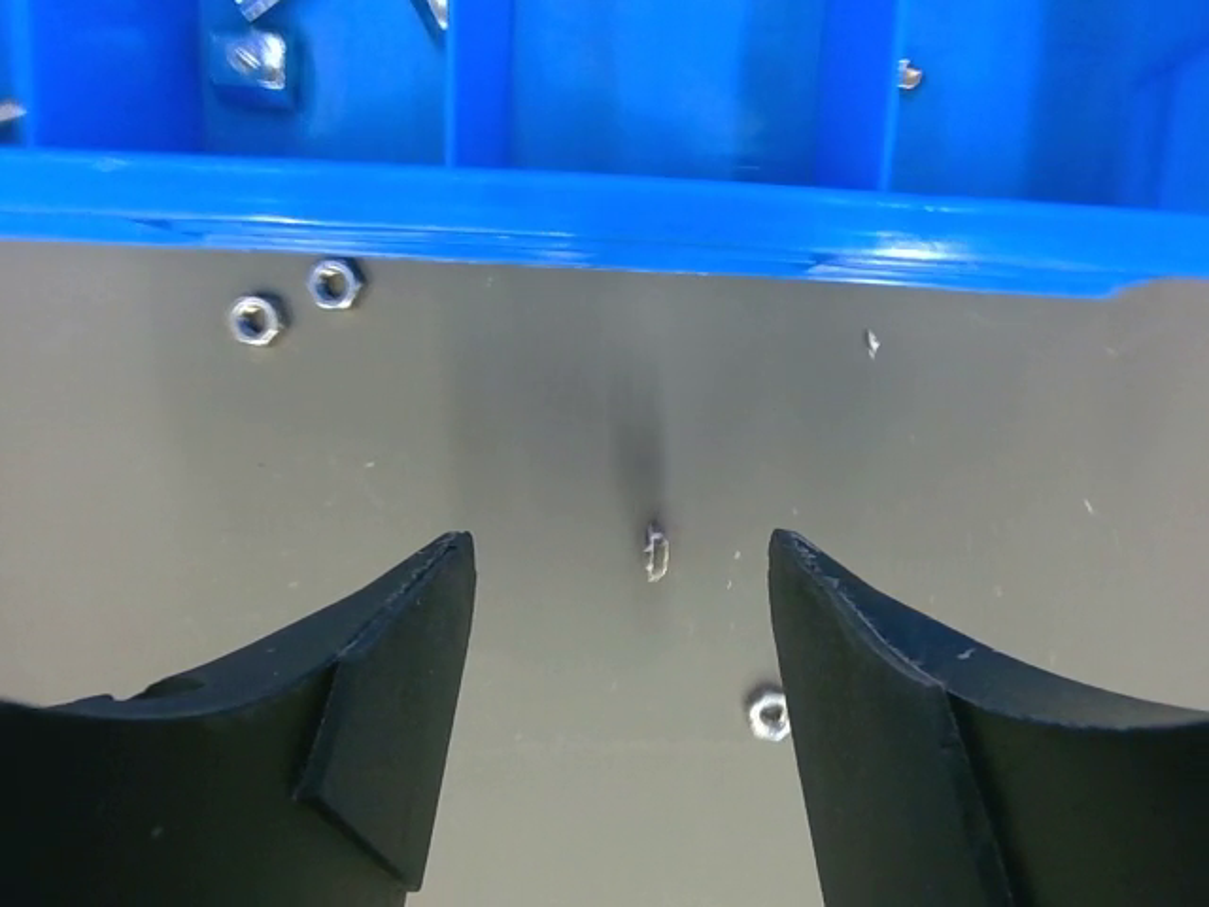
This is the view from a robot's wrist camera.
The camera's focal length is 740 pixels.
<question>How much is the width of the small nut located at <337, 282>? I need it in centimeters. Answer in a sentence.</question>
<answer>The breadth of the small nut located at <337, 282> is about 1.5 cm.</answer>
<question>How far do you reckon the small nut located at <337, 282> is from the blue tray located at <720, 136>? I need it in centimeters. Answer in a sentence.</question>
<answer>The straight-line distance between the small nut located at <337, 282> and the blue tray located at <720, 136> is 11.0 cm.</answer>
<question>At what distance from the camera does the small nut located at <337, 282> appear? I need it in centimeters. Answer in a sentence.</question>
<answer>From the viewpoint of this photo, the small nut located at <337, 282> is 20.2 cm away.</answer>
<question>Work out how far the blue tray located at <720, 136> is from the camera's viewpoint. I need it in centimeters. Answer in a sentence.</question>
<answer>The camera sees the blue tray located at <720, 136> at a depth of 19.1 cm.</answer>
